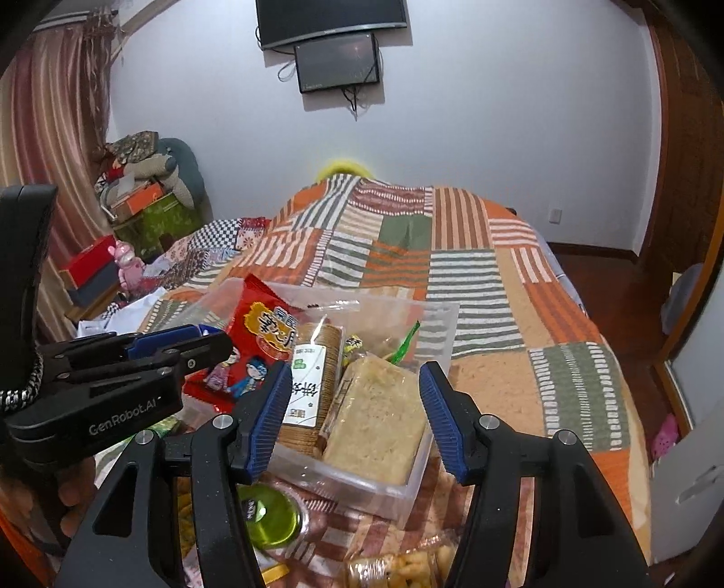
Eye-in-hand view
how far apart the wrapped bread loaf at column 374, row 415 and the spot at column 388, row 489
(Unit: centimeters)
The estimated distance from the spot at column 388, row 489 to the wrapped bread loaf at column 374, row 415 is 4.9 cm.
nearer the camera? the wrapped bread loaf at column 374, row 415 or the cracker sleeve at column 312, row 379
Between the wrapped bread loaf at column 374, row 415 and the cracker sleeve at column 312, row 379, the one more in the foreground is the wrapped bread loaf.
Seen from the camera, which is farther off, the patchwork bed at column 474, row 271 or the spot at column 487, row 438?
Given the patchwork bed at column 474, row 271 and the spot at column 487, row 438, the farther one from the lens is the patchwork bed at column 474, row 271.
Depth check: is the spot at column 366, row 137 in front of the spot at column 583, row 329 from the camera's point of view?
No.
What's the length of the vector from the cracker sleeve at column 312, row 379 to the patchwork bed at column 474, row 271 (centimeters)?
In the real scene, the cracker sleeve at column 312, row 379 and the patchwork bed at column 474, row 271 are separated by 35.6 cm, point to point.
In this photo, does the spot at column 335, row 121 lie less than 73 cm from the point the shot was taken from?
No.
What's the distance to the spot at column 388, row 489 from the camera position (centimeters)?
Seen from the camera, the spot at column 388, row 489 lies at a depth of 10.2 cm.
